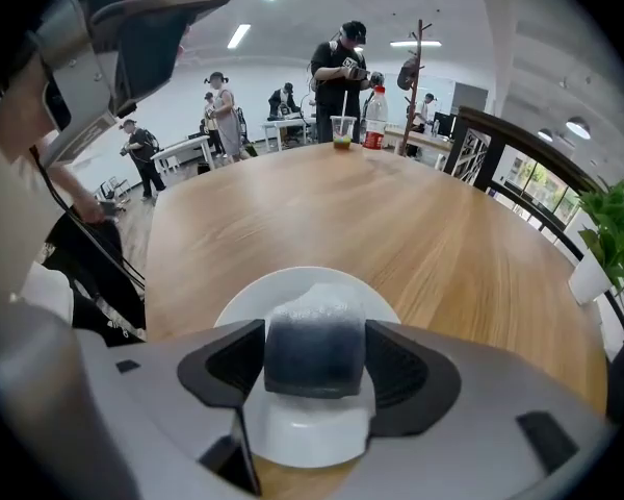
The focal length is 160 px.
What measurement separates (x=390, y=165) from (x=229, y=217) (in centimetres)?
51.4

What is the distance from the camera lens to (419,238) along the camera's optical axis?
0.698ft

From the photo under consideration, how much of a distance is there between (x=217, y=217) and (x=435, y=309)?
0.34m

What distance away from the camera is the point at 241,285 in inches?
6.40

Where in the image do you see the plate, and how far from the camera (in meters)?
(251, 297), 0.142 meters

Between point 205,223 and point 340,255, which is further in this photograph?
point 205,223

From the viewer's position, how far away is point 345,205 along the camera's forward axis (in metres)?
0.27

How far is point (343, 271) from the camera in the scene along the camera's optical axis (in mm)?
176

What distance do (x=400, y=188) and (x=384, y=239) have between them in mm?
213

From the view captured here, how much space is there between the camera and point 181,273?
0.17 meters

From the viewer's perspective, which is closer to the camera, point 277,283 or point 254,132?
point 277,283

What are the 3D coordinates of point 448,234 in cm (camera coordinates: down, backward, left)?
(-2.4, -21.8, -23.3)

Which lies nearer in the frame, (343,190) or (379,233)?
(379,233)

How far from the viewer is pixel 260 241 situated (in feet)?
0.69

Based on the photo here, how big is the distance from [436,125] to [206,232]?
8.564 feet

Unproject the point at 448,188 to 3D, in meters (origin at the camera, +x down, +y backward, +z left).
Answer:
(-0.180, -0.358, -0.403)

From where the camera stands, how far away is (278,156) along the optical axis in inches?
20.17

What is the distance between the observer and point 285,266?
18.2 cm
